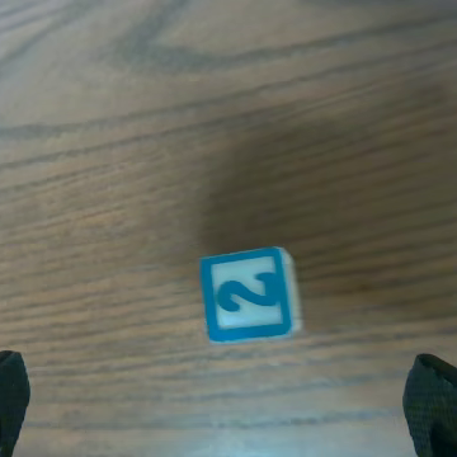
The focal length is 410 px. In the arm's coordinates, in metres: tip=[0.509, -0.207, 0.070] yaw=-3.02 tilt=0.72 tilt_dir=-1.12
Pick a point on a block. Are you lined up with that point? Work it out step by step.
Block: pixel (248, 278)
Spot straight below the gripper: (259, 352)
Error right in the picture ≈ 0.002 m
Error up in the picture ≈ 0.026 m
Picture right, in the arm's axes = (cos(yaw), sin(yaw)) = (cos(-3.02), sin(-3.02)) = (-0.993, -0.121)
Picture up, in the arm's axes = (-sin(yaw), cos(yaw)) = (0.121, -0.993)
Move = error right × picture right + error up × picture up = 0.002 × (-0.993, -0.121) + 0.026 × (0.121, -0.993) = (0.001, -0.026) m
Target = tip + move = (0.509, -0.207) + (0.001, -0.026) = (0.510, -0.233) m
Distance to move = √(0.001² + (-0.026)²) = 0.026 m
Lined up (within 0.02 m)? 0.026 ≥ 0.02, so no
